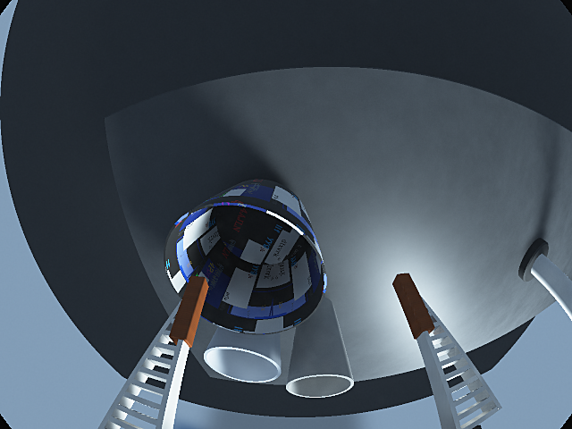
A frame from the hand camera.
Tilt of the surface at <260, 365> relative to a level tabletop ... 84°
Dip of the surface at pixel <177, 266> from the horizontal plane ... 86°
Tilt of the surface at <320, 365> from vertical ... 5°
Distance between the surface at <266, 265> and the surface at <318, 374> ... 13 cm
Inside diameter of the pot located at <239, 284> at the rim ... 11 cm
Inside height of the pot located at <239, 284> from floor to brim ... 9 cm
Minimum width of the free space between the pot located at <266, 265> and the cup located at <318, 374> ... 5 cm
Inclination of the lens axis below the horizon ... 67°
